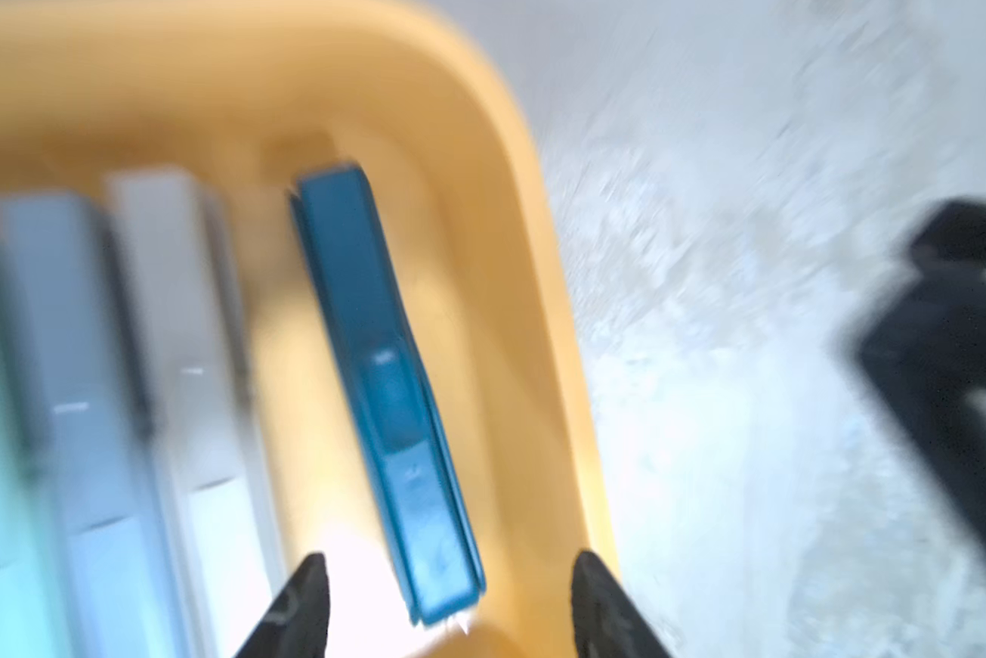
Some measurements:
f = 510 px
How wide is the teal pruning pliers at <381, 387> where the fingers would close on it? About 26 millimetres across.
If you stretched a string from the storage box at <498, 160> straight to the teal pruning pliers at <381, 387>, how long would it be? Looks like 74 millimetres.
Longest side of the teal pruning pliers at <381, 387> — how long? It measures roughly 140 millimetres.
